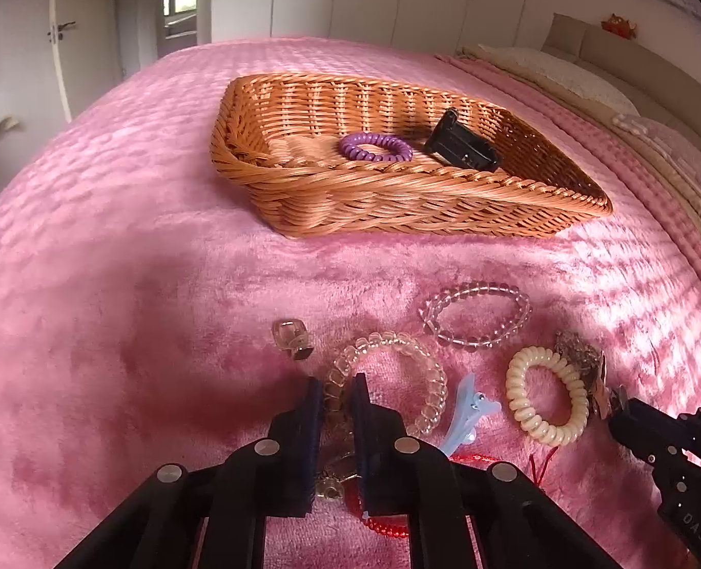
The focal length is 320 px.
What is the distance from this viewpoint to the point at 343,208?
153mm

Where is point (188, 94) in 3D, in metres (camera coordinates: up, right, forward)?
(0.286, -0.232, 0.357)

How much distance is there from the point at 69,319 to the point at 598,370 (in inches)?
11.79

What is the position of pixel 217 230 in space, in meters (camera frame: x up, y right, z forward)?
(0.032, -0.077, 0.171)

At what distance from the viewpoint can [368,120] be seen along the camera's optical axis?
0.876 feet

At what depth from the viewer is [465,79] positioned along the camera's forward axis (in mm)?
756

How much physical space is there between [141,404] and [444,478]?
0.115m

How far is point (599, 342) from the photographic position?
163 millimetres

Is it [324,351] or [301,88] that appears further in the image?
[301,88]

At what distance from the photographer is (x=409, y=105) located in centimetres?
26.9

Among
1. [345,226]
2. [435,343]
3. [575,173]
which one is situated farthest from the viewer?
[575,173]

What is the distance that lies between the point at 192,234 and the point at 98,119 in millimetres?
398

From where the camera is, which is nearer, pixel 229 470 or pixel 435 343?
pixel 229 470

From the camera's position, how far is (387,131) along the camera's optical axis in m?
0.276

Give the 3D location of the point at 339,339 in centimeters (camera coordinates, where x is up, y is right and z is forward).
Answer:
(-2.4, -0.5, 13.8)

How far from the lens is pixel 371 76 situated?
0.512 m

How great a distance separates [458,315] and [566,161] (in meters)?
0.204

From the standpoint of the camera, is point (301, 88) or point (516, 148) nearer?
point (301, 88)

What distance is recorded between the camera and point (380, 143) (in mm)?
237

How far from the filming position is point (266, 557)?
0.243ft

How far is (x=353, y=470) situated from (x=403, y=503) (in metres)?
0.039

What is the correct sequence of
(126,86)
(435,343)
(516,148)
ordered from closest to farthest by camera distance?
1. (435,343)
2. (516,148)
3. (126,86)

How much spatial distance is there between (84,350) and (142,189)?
13.5 cm
